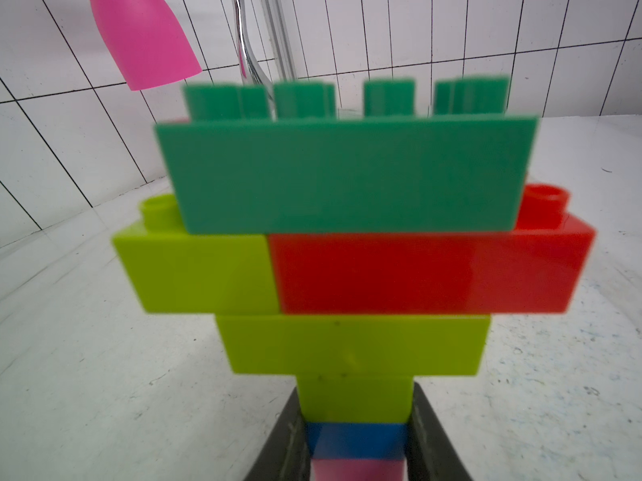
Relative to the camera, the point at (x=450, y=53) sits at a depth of 475 mm.
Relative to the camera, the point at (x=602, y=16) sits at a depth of 350 mm.
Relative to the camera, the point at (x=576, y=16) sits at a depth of 365 mm.
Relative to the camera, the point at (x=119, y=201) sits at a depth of 420 mm.
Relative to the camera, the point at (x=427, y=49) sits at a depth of 492 mm.
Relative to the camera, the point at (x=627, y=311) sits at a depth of 120 mm.
